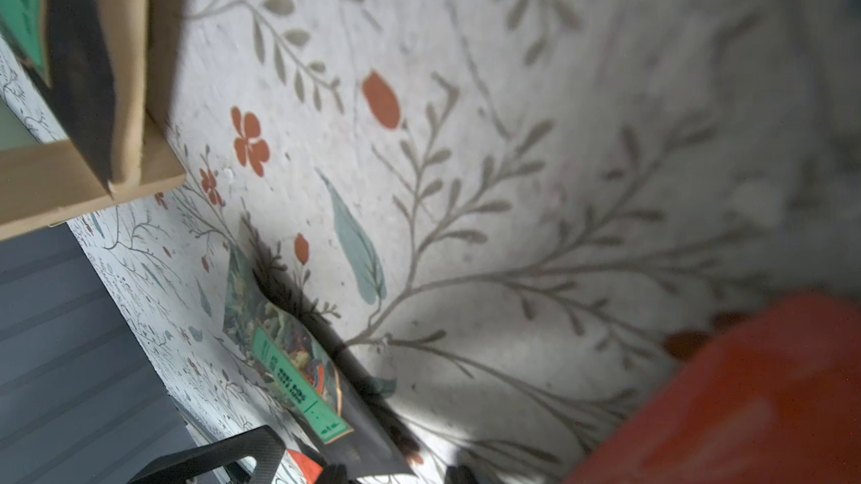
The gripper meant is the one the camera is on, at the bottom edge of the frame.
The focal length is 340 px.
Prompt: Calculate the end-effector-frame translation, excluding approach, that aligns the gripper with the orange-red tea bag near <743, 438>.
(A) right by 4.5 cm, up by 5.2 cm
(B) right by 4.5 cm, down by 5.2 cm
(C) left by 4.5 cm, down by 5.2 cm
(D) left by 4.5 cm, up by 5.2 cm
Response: (A)

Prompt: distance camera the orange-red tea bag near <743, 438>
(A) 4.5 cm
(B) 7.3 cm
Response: (A)

